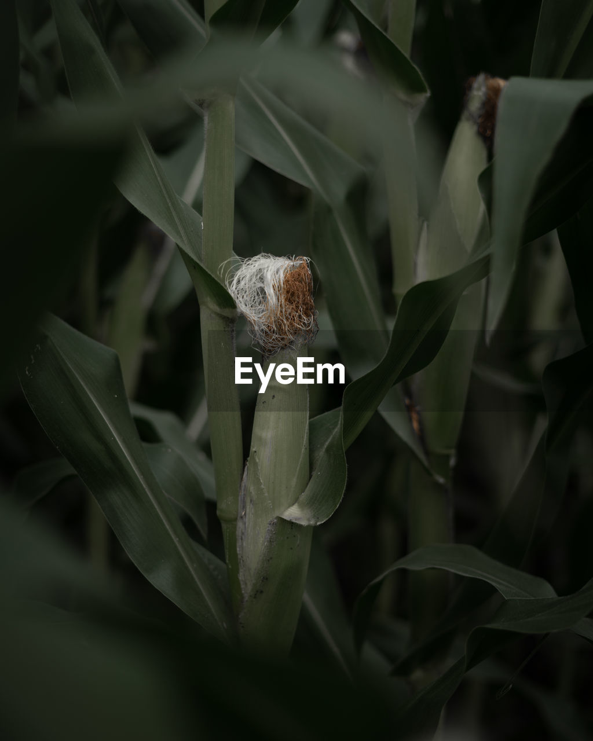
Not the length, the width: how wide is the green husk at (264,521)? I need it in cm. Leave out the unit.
5.3
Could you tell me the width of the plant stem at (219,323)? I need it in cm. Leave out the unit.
2.4
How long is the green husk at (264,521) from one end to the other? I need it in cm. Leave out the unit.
21.9
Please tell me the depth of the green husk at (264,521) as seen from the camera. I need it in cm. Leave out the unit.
72.3
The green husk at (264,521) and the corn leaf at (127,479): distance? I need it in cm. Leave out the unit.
11.3
